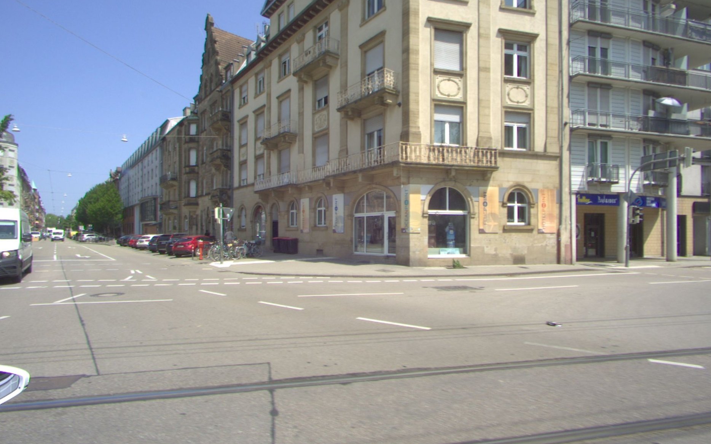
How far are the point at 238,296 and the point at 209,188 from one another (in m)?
35.3

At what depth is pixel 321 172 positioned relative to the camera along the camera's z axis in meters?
23.2

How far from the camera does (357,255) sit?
67.9 ft

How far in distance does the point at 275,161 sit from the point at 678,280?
24620 millimetres

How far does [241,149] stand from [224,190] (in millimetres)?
4458

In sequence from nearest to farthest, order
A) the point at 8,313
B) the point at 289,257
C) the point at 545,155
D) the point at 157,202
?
the point at 8,313 → the point at 545,155 → the point at 289,257 → the point at 157,202

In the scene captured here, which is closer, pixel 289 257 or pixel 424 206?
pixel 424 206

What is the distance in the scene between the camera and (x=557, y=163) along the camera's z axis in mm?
19667

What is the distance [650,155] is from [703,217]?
38.4 feet

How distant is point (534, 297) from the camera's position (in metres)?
9.65

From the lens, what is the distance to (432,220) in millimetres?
21606

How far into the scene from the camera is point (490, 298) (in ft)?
30.7

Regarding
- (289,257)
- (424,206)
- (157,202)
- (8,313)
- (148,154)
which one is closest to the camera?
(8,313)

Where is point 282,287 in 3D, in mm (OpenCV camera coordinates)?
(-2240, 1911, 11386)

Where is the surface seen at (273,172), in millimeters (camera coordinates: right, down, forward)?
(-6438, -3730, 29317)

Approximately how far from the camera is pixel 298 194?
83.9 ft

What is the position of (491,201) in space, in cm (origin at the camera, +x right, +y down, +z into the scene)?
(679, -97, 1866)

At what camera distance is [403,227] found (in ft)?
58.9

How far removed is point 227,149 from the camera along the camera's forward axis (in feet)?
119

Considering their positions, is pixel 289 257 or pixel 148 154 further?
pixel 148 154

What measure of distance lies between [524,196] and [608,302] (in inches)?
585

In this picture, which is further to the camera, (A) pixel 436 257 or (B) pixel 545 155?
(B) pixel 545 155

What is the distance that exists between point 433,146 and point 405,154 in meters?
1.38
